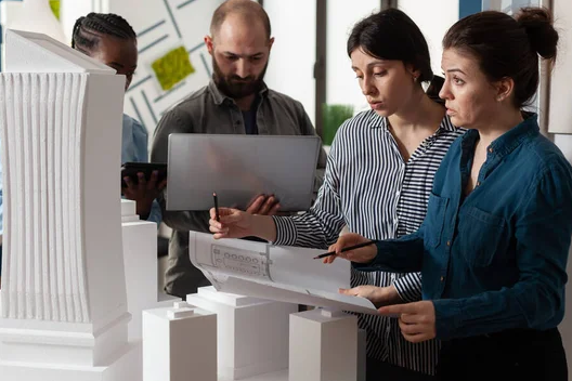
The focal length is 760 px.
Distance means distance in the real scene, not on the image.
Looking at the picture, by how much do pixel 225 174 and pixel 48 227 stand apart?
535 millimetres

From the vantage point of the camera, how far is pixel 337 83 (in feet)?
14.4

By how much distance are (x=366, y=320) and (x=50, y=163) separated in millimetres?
905

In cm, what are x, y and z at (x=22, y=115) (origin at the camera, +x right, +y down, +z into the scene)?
(-43, -12, 124)

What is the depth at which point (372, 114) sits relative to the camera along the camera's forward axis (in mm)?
1946

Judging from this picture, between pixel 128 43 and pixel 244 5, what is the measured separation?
363 mm

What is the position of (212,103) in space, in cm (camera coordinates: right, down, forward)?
(-23, -27, 237)

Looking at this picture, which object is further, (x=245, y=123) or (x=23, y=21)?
(x=23, y=21)

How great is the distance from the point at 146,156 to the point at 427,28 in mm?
1807

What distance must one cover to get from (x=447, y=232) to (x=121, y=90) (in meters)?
0.69

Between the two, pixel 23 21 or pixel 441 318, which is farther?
pixel 23 21

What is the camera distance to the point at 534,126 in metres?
1.47

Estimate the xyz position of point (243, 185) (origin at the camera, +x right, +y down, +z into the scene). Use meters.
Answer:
(-0.10, -0.01, 1.76)

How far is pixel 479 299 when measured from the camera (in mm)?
1300

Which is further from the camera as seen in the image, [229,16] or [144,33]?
[144,33]

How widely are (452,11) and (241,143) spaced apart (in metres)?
2.28

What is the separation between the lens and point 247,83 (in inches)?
90.8

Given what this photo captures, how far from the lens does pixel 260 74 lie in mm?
2328

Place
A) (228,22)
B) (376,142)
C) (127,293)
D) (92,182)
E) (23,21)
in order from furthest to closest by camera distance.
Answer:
1. (23,21)
2. (228,22)
3. (376,142)
4. (127,293)
5. (92,182)

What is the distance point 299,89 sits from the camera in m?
4.67

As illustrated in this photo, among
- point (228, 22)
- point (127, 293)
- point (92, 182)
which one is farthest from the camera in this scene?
point (228, 22)

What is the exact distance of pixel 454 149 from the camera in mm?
1598

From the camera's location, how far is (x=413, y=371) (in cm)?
149
